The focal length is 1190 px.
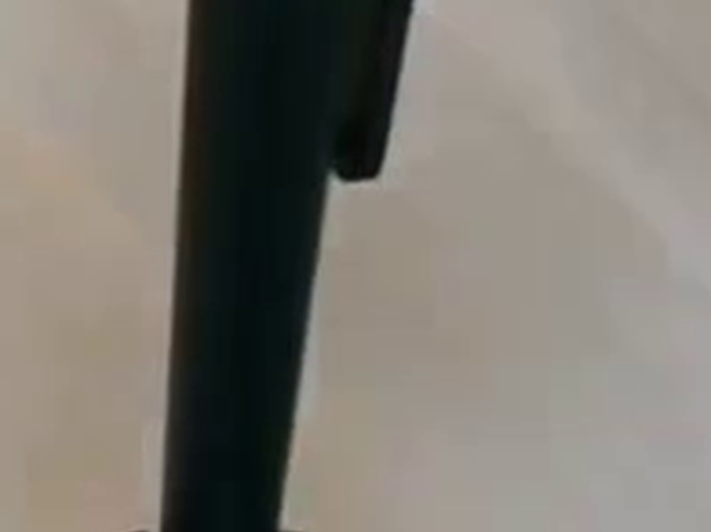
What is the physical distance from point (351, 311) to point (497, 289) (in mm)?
21

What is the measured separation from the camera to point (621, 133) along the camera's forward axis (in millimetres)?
178

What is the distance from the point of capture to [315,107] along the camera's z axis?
84 millimetres

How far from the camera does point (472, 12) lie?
174 millimetres

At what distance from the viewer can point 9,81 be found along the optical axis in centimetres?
16.8

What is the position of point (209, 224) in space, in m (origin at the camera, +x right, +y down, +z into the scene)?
(-0.011, -0.003, 0.086)

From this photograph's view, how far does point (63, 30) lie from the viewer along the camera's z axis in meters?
0.168

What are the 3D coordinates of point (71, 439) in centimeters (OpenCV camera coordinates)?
(-4.3, 2.6, 17.5)

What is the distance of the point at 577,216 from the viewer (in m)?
0.179

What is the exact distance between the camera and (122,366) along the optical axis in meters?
0.174

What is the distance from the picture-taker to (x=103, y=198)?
0.171 meters

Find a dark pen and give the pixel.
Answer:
(275, 52)
